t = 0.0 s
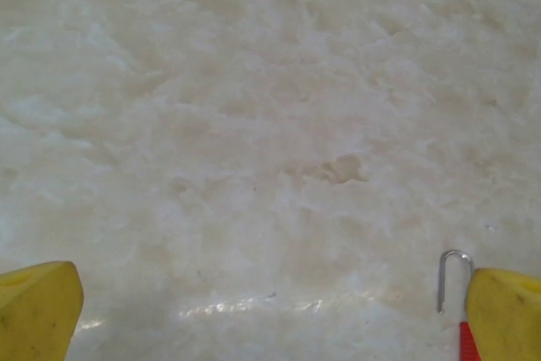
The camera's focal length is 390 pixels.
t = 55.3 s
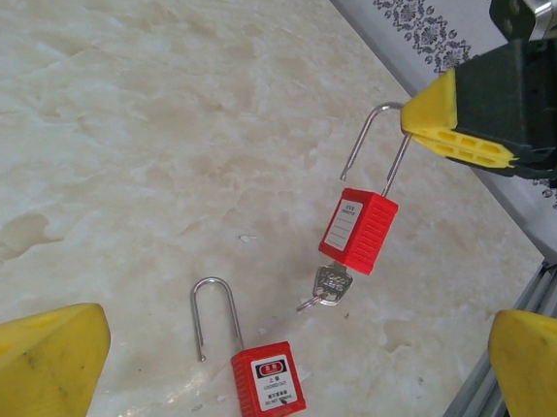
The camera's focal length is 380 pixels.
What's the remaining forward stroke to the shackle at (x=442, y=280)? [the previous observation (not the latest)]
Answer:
181 mm
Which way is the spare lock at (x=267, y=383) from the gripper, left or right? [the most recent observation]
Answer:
Left
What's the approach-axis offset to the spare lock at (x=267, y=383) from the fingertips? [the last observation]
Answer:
97 mm
